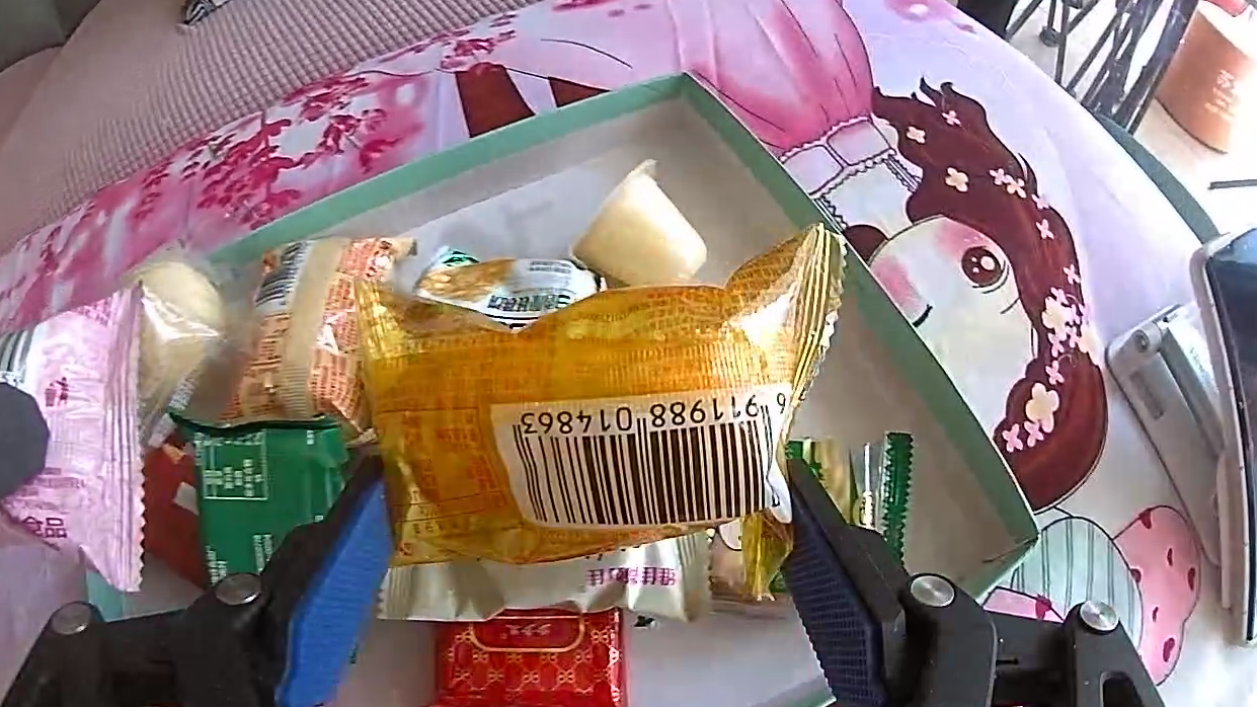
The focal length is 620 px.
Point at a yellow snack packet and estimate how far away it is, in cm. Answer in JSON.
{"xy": [636, 413], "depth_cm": 9.6}
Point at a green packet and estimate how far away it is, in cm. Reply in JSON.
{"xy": [270, 481], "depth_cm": 13.5}
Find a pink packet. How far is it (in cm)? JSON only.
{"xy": [73, 363], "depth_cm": 9.2}
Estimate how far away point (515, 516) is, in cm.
10.1
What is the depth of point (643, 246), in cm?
20.6
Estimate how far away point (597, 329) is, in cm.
10.3
